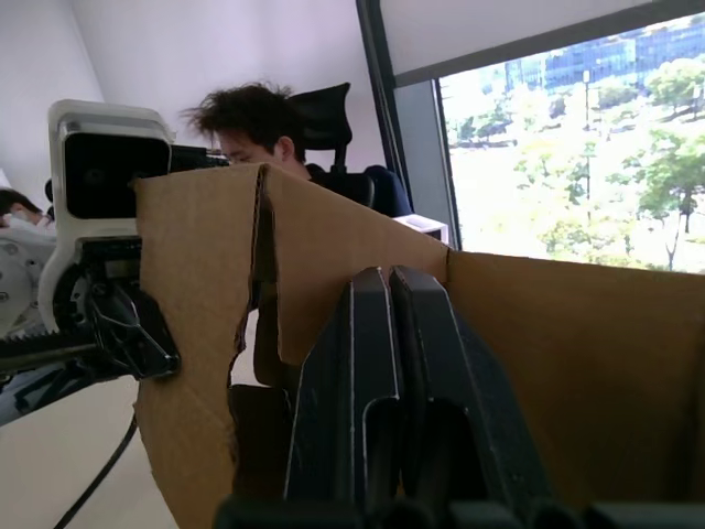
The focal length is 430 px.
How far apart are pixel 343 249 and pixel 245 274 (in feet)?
0.073

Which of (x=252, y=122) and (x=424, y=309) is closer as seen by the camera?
(x=424, y=309)

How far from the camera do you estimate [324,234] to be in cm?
9.2

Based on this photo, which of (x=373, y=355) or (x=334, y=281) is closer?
(x=373, y=355)

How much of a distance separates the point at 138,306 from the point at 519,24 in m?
0.846

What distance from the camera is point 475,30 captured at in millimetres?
804

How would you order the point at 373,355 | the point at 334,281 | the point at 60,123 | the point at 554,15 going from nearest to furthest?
1. the point at 373,355
2. the point at 334,281
3. the point at 60,123
4. the point at 554,15

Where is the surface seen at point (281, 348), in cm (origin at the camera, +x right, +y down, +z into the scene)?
(-1.4, 1.7, 8.3)

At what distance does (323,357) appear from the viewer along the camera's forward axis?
68 millimetres

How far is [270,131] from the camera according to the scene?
2.987ft

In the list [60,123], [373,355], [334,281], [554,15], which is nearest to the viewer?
[373,355]

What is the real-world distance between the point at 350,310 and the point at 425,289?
1.5 cm

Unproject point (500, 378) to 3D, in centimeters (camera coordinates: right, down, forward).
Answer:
(2.2, 1.8, 6.5)

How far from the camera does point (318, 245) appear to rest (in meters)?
0.090

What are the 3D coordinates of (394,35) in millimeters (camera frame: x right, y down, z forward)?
(86, -463, 878)

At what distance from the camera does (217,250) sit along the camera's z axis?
97mm

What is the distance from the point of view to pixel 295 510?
0.050 metres

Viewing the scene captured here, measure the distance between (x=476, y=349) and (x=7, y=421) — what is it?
0.799 feet

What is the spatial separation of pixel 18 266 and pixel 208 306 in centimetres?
18.6

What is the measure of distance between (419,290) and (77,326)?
0.565ft

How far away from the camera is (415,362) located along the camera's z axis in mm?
65

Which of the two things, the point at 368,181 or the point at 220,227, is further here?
the point at 368,181

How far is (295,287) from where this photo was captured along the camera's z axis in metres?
0.084
